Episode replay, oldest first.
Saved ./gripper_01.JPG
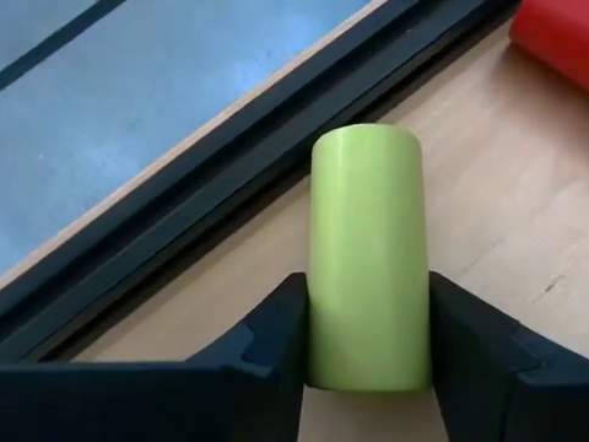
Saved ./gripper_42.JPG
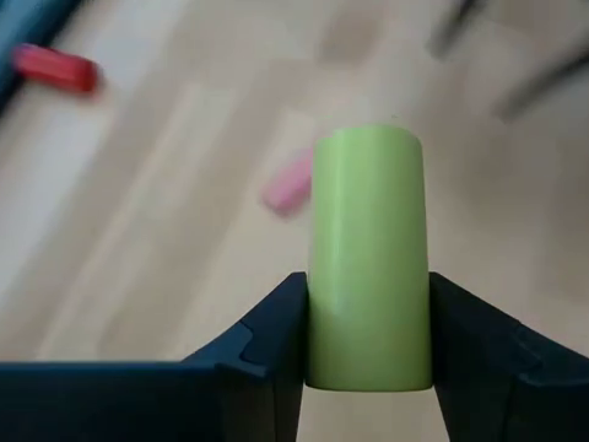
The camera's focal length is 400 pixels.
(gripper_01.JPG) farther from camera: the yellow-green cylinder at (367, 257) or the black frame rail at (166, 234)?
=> The black frame rail
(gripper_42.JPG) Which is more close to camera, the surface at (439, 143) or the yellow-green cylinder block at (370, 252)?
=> The yellow-green cylinder block at (370, 252)
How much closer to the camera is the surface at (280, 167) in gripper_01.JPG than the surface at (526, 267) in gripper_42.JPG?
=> 0.18 metres
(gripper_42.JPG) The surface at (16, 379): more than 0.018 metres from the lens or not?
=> Yes
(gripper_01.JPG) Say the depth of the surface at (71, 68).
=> 1.19 metres
